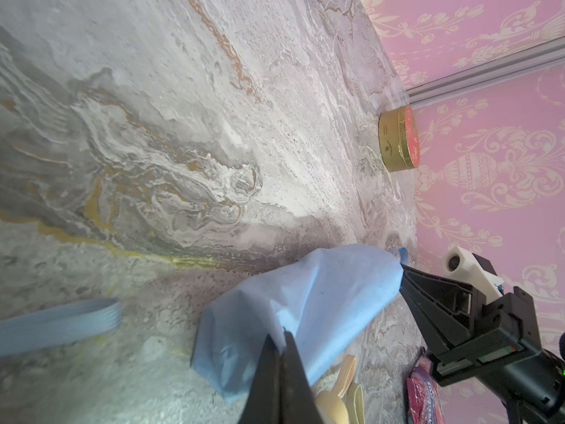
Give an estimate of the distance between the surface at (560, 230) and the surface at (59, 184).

71.9 centimetres.

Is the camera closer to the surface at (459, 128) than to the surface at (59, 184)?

No.

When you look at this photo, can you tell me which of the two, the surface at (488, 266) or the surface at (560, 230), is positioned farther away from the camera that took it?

The surface at (560, 230).

